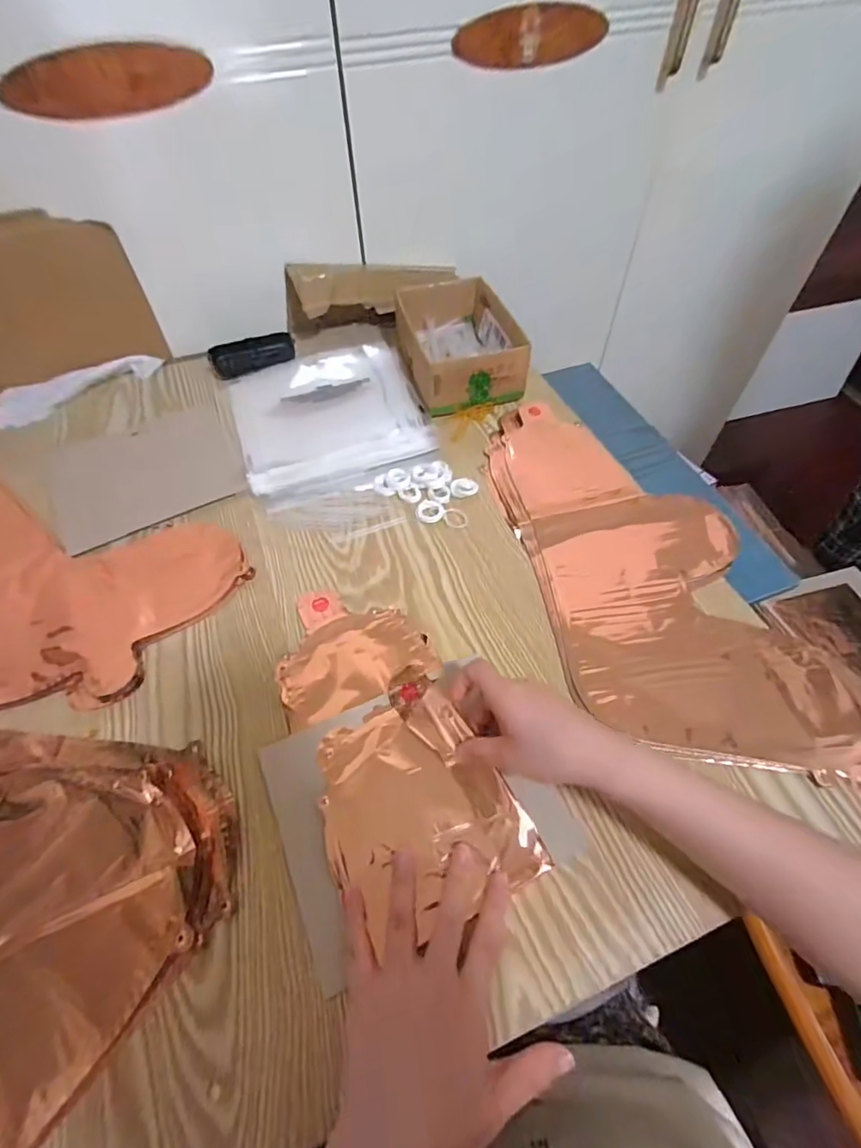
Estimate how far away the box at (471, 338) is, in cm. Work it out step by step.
Endpoints: (452, 280), (478, 406)
Physical size: about 16.3 cm
Size in the image = sqrt((478 - 452)^2 + (406 - 280)^2) = 129 px
Focal length: about 500 px
Depth = focal length * physical size / size in the image = 500 * 16.3 / 129 = 63.2 cm
